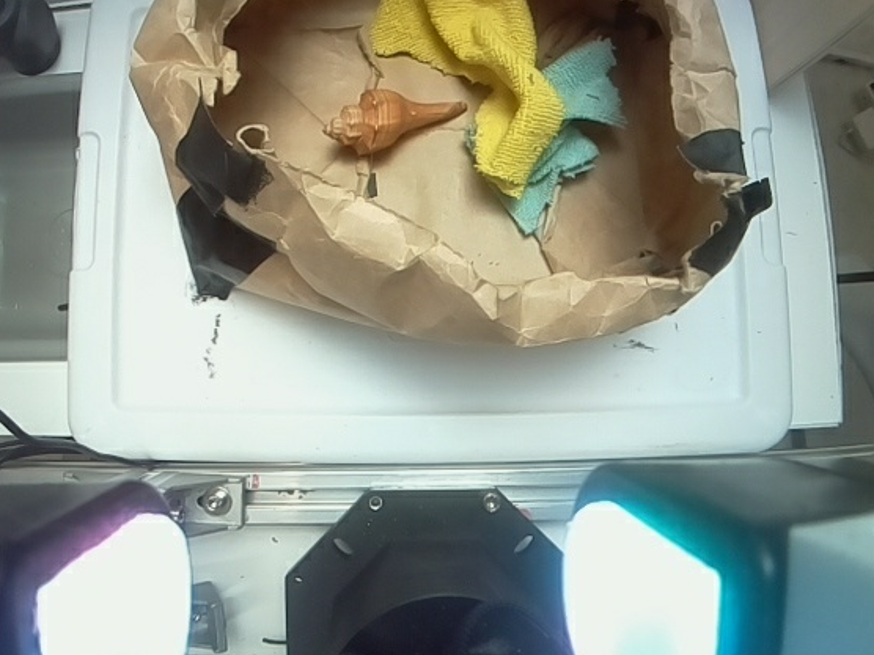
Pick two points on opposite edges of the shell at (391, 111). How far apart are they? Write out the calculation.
Physical size ≈ 2.5 cm
Endpoints: (382, 90), (402, 134)
Size in pixels = √((402 - 382)² + (134 - 90)²) = 48 px
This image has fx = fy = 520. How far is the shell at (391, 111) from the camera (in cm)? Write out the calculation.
Distance = focal length · physical size / size in pixels = 520 · 2.5 / 48 = 27.1 cm
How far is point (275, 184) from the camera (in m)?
0.176
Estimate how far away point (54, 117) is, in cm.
30.5
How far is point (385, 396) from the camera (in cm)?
28.6
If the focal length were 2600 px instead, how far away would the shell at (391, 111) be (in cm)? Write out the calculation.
Distance = focal length · physical size / size in pixels = 2600 · 2.5 / 48 = 135.4 cm
